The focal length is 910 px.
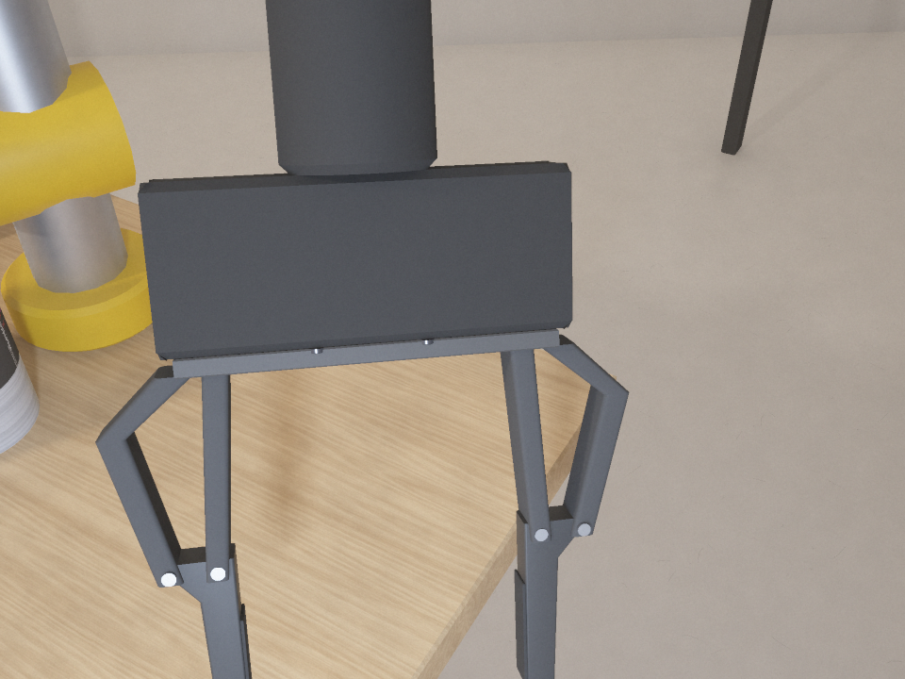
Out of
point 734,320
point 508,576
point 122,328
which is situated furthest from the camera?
point 734,320

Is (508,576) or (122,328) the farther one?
(508,576)

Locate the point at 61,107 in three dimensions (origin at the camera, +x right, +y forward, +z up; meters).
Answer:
(-0.225, 0.528, 0.134)

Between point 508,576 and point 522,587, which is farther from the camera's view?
point 508,576

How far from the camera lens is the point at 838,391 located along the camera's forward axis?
1.749 metres

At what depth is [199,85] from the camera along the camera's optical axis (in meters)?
2.819

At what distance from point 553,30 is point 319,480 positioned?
276.7 cm

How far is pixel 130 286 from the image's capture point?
0.598 meters

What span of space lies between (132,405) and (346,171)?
95 millimetres

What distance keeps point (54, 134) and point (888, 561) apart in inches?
54.64

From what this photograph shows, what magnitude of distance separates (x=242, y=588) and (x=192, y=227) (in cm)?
25.6

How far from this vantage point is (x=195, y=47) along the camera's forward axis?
299.6cm

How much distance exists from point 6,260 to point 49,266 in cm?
12.9

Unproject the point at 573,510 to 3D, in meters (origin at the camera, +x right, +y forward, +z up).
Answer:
(0.041, 0.313, -0.058)

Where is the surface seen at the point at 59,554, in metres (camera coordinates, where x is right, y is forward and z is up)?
(-0.205, 0.478, -0.112)

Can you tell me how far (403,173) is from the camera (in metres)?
0.271

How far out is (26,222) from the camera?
22.04 inches

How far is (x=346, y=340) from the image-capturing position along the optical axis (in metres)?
0.278

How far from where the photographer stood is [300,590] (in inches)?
18.10

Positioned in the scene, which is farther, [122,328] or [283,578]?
[122,328]

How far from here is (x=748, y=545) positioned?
1.478 m

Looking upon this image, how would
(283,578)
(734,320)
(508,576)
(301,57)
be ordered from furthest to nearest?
(734,320) → (508,576) → (283,578) → (301,57)
